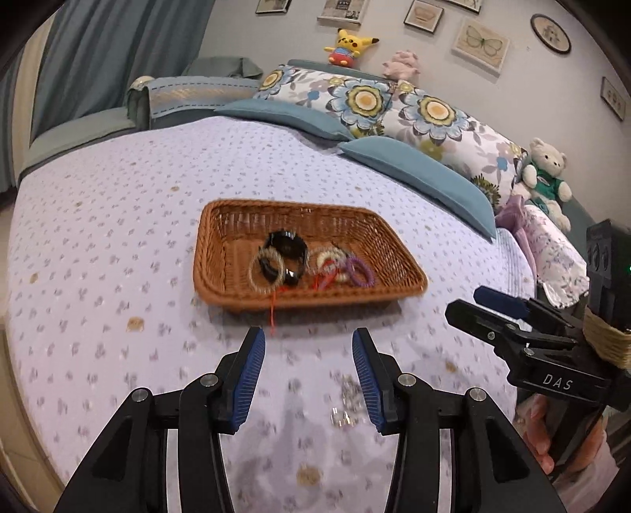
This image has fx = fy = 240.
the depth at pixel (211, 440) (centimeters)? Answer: Estimated at 5.1 cm.
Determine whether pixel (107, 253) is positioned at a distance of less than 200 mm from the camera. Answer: nope
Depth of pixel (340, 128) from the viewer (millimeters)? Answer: About 846 mm.
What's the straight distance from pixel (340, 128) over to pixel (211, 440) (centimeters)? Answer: It's about 101.3 cm.
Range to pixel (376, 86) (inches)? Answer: 34.0 in from the camera.
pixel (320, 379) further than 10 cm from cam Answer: yep
